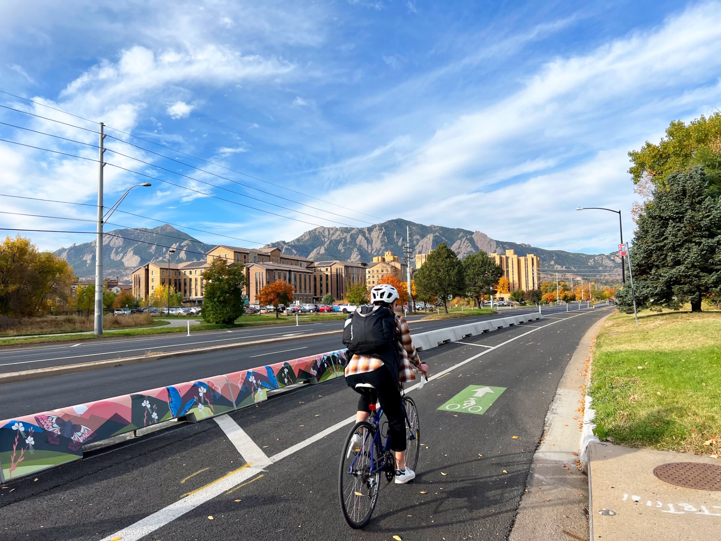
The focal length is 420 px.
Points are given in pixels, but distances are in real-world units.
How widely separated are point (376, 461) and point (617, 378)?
22.8 ft

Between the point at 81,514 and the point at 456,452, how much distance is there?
396 cm

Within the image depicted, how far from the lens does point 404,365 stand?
13.4ft

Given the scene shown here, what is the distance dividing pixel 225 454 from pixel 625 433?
4.99m

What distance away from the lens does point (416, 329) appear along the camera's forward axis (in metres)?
28.2

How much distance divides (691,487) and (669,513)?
27.0 inches

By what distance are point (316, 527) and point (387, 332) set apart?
1.71 metres

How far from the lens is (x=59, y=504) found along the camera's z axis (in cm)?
393

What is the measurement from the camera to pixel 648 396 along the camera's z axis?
22.6 feet

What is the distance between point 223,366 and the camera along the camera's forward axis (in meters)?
12.4

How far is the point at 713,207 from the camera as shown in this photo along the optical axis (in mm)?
22516

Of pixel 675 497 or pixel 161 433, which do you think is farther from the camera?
pixel 161 433

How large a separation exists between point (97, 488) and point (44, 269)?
45.6 meters

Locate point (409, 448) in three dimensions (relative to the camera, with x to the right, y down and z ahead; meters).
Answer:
(0.56, 2.03, 4.83)

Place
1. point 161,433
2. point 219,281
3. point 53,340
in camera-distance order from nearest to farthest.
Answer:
point 161,433 → point 53,340 → point 219,281

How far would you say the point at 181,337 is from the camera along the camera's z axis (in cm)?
2636

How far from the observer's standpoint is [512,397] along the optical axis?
27.4ft

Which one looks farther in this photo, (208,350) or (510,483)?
(208,350)

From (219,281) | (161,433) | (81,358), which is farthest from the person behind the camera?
(219,281)

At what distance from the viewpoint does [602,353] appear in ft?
41.9

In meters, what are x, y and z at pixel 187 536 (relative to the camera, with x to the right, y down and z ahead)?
(-1.37, 2.11, 3.37)

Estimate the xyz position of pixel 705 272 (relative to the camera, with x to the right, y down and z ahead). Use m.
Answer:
(18.61, 0.10, 22.86)

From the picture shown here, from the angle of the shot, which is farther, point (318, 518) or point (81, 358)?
point (81, 358)
